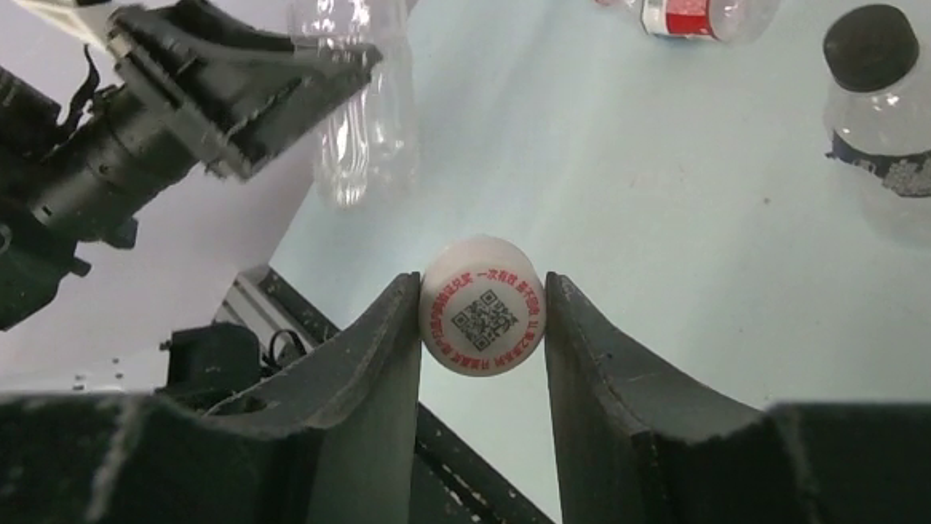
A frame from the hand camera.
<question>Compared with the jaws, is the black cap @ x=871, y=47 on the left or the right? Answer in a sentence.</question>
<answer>The lateral correction needed for the black cap @ x=871, y=47 is to the right.</answer>
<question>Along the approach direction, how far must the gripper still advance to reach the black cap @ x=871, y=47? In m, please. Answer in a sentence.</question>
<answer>Ignoring sideways offset, the black cap @ x=871, y=47 is ahead of the fingertips along the approach axis by 0.113 meters.</answer>
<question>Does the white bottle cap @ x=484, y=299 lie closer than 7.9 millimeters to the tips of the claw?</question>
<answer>No.</answer>
